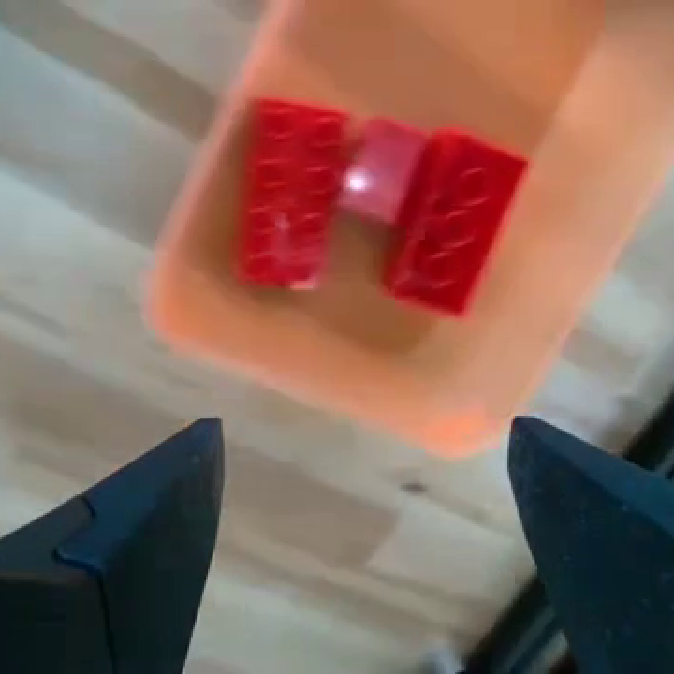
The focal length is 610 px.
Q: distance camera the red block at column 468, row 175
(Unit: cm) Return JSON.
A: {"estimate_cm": 21.0}
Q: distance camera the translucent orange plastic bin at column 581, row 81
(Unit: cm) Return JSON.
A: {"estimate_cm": 23.3}
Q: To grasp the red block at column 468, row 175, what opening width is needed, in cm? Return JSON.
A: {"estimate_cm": 3.5}
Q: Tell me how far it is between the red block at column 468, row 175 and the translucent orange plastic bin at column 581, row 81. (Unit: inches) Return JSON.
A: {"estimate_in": 2.7}
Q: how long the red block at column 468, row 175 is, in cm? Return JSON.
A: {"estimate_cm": 5.9}
